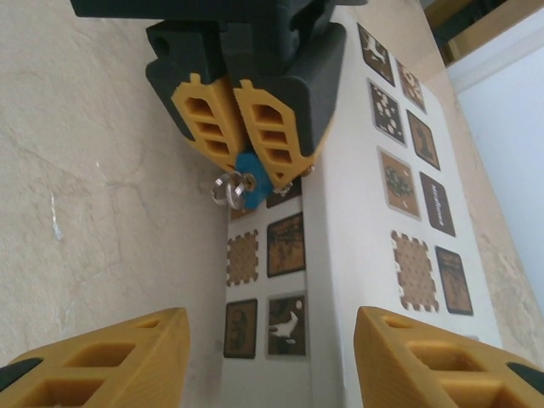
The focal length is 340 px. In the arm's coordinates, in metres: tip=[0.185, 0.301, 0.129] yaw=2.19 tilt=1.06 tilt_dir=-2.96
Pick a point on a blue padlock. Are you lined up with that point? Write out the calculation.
Blue padlock: pixel (253, 189)
Where the gripper would land if lowered straight down: (144, 339)
Error right in the picture ≈ 0.012 m
Error up in the picture ≈ 0.058 m
Picture right, in the arm's axes = (cos(yaw), sin(yaw)) = (cos(2.19), sin(2.19)) = (-0.580, 0.814)
Picture up, in the arm's axes = (-sin(yaw), cos(yaw)) = (-0.814, -0.580)
Move = error right × picture right + error up × picture up = 0.012 × (-0.580, 0.814) + 0.058 × (-0.814, -0.580) = (-0.054, -0.024) m
Target = tip + move = (0.185, 0.301) + (-0.054, -0.024) = (0.131, 0.277) m
Length of the move = √((-0.054)² + (-0.024)²) = 0.059 m
Lined up (within 0.02 m)? 0.059 ≥ 0.02, so no
